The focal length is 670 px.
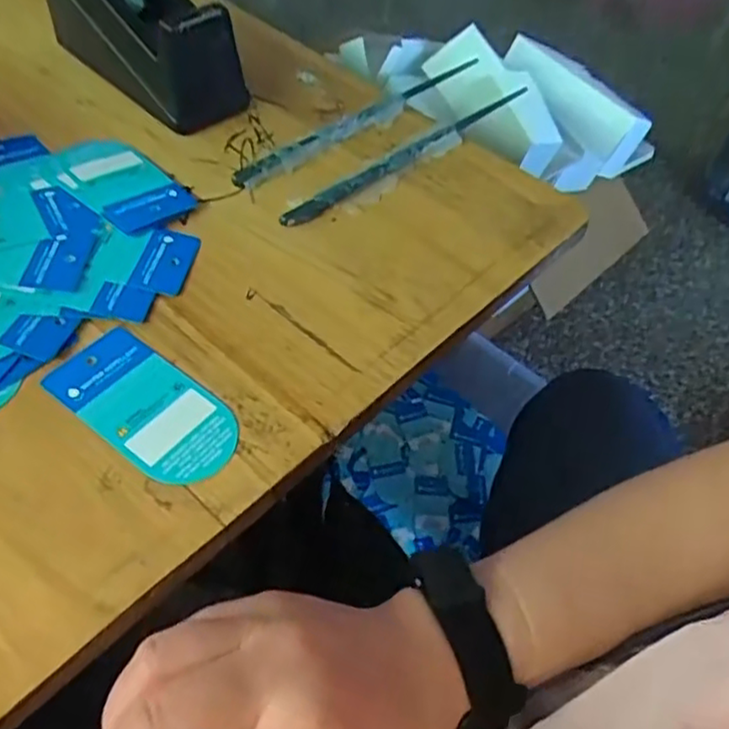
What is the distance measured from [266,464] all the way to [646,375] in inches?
46.34

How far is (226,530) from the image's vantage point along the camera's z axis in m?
0.28

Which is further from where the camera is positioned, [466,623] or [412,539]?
[412,539]

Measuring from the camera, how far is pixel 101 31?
44.3 centimetres

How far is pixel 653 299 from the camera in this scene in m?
1.44

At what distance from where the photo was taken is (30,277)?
1.113 feet

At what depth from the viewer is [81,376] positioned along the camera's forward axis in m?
0.32

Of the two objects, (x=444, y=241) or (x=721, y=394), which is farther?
(x=721, y=394)

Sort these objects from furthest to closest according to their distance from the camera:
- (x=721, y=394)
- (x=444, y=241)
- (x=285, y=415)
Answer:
(x=721, y=394) → (x=444, y=241) → (x=285, y=415)

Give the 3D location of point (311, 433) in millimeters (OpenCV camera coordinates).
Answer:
(-24, 31, 306)

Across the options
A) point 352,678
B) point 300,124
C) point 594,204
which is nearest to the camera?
point 352,678

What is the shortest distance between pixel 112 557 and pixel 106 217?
197mm

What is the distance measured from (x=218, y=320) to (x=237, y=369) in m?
0.04

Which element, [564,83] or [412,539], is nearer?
[412,539]

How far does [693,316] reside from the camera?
1419 mm

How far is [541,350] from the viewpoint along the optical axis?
132.1cm

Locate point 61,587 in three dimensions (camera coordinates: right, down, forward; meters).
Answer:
(-0.116, 0.085, 0.258)

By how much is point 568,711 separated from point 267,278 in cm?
24.6

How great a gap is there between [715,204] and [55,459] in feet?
5.80

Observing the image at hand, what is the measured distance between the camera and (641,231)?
3.880 feet

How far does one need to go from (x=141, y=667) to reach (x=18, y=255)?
22.7 centimetres

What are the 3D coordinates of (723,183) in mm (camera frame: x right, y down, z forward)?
(884, -446, 1657)

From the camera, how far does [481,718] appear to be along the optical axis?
0.27 meters
